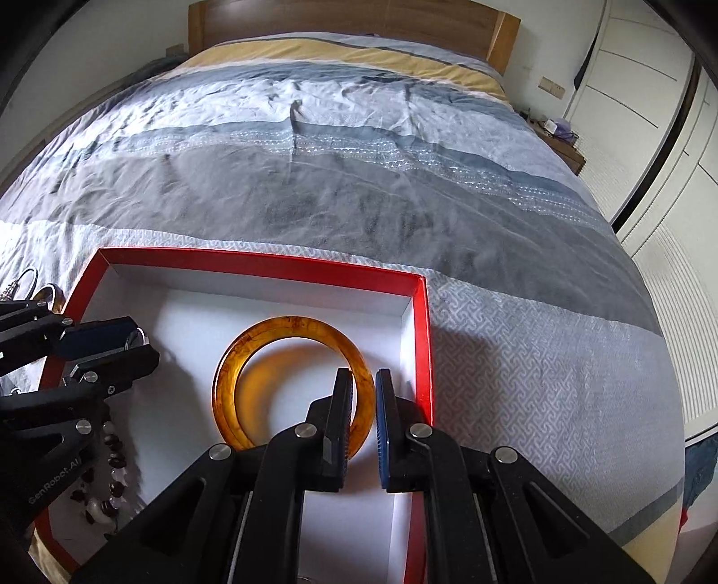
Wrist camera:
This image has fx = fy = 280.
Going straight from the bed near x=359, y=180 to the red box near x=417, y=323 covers 164 mm.
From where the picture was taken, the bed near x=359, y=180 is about 228 mm away.
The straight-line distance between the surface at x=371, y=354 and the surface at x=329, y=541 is 94 mm.
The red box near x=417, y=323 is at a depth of 118 mm.
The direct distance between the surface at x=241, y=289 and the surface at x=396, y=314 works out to 82 mm.
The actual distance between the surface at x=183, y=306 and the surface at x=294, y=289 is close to 71 mm.
